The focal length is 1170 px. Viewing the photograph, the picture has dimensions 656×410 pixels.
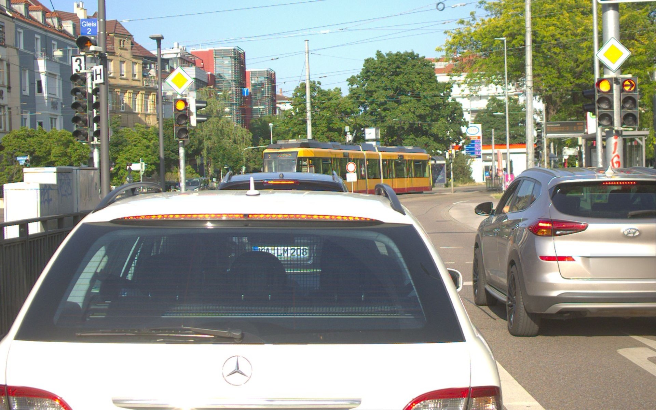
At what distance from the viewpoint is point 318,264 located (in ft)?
11.6

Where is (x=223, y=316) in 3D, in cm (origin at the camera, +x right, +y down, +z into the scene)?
(-31, 34, 351)

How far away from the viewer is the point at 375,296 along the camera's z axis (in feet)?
11.6

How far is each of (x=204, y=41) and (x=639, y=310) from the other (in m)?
14.1

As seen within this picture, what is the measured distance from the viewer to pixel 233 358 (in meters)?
3.41

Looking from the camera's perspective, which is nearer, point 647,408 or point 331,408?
point 331,408

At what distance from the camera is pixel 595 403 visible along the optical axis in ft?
26.9

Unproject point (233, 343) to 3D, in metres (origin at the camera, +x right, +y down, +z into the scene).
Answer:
(-0.27, 0.42, 3.48)

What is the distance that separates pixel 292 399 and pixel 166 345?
405mm

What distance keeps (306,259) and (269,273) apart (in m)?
0.13

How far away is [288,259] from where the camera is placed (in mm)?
3636

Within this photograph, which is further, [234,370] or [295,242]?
[295,242]

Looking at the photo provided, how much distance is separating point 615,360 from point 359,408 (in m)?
7.22

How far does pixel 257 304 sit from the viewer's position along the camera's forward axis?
3.48 meters

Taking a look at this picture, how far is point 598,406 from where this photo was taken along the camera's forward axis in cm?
803

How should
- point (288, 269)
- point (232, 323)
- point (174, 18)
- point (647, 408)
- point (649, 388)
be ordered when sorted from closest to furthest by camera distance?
point (232, 323), point (288, 269), point (647, 408), point (649, 388), point (174, 18)

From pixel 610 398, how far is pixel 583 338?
8.38 feet

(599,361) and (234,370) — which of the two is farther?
(599,361)

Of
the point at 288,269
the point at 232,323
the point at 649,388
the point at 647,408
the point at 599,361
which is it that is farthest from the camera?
the point at 599,361

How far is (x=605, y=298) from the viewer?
10.4 metres

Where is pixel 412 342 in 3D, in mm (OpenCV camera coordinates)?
(260, 423, 3523)

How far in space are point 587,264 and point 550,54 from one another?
5894cm

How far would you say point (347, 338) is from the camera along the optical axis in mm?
3449
